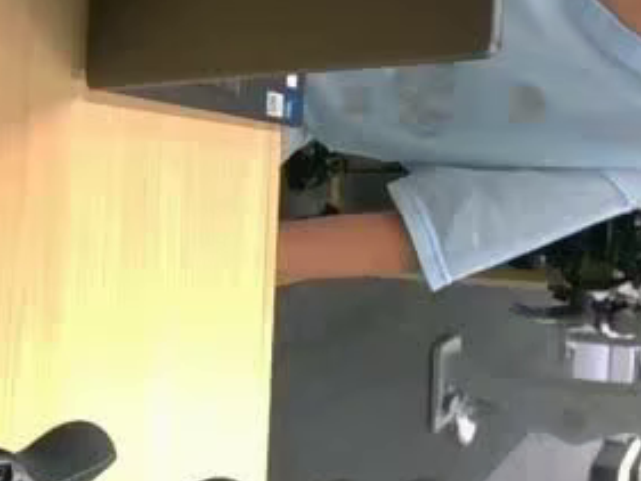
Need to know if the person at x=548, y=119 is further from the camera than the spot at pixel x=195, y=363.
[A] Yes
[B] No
[A]
